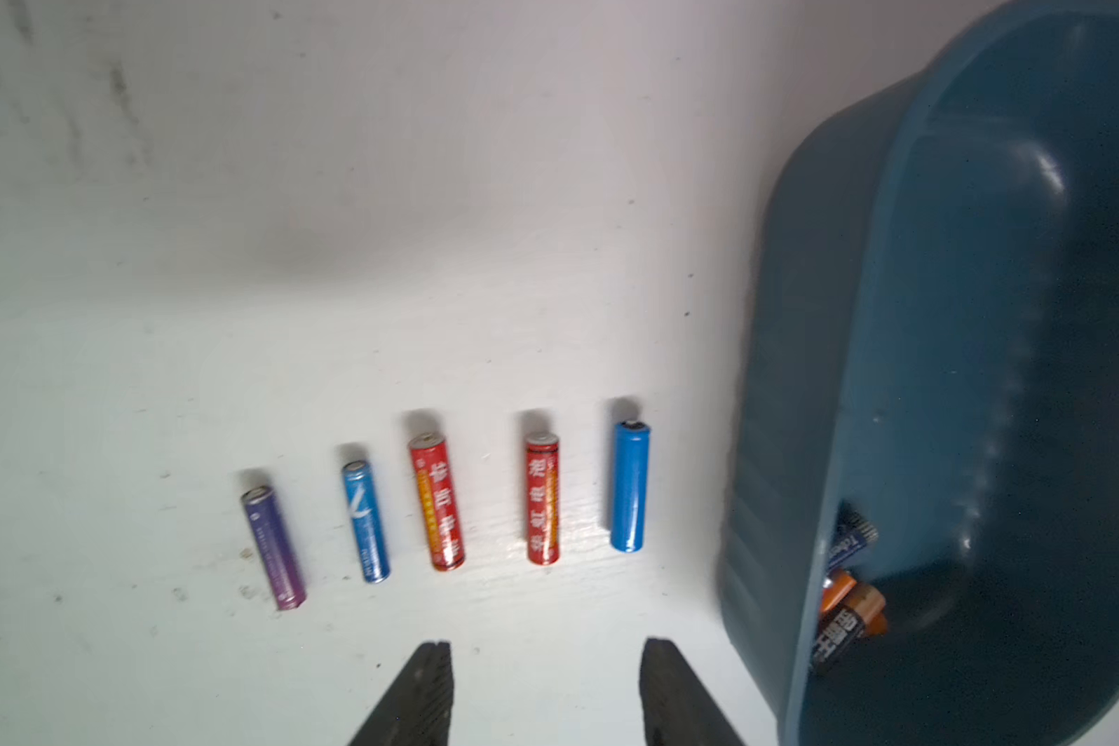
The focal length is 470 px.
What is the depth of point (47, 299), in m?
0.140
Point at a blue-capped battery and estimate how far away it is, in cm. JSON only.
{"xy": [364, 512], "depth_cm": 16.6}
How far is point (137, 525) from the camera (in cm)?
16.1
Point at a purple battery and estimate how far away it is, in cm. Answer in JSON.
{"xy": [261, 500], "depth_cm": 15.9}
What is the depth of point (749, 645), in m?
0.181
